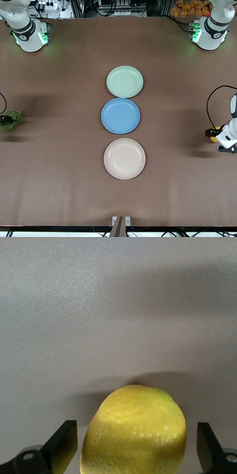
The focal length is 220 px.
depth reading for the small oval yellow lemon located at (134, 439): 11.6 centimeters
